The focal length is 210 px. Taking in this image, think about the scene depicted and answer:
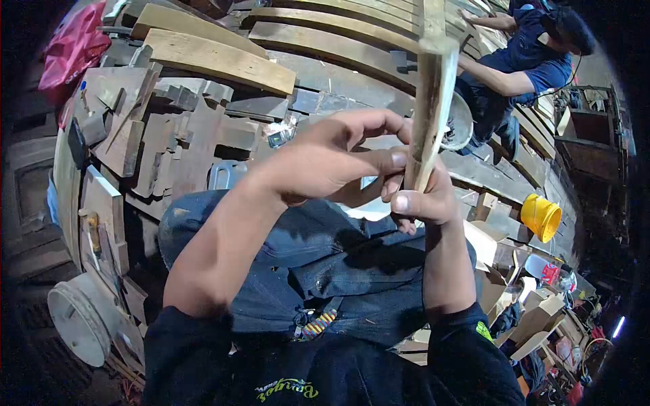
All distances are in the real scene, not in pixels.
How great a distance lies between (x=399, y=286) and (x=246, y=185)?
33.2 cm

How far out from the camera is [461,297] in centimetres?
23.8

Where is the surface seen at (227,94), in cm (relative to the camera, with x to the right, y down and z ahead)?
(-33.3, -39.9, 60.4)

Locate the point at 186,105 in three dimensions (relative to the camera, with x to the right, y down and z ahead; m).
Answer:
(-0.349, -0.262, 0.404)

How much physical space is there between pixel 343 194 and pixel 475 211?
3.670 feet

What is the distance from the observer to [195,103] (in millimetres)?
436

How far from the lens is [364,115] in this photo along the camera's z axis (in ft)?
0.556

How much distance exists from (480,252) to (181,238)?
0.790m

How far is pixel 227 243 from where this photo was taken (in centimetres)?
18.2

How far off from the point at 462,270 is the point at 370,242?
0.198 m

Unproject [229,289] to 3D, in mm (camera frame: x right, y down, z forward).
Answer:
(-109, 96, 215)

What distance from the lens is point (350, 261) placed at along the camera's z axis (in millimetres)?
395

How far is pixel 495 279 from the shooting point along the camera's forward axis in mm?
490

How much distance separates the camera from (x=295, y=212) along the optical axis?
338 millimetres

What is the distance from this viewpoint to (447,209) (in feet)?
0.583

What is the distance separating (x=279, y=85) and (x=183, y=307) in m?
0.824

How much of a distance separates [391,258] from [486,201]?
3.163 ft

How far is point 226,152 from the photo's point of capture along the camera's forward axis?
719 mm
